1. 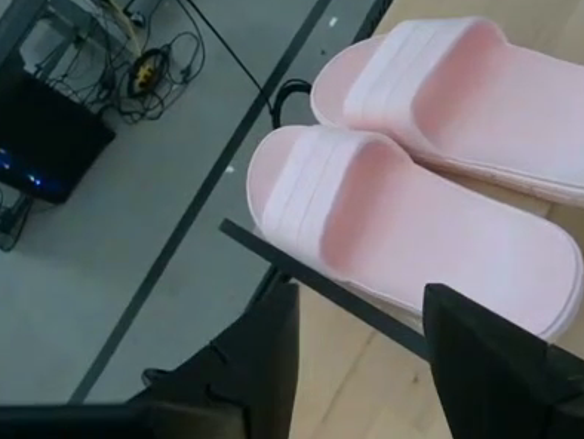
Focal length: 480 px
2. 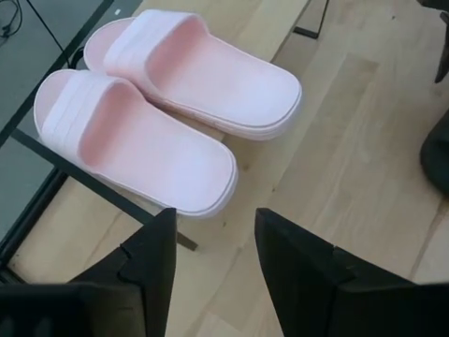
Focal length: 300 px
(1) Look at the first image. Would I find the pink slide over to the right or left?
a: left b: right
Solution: b
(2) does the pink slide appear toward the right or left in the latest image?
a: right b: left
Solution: b
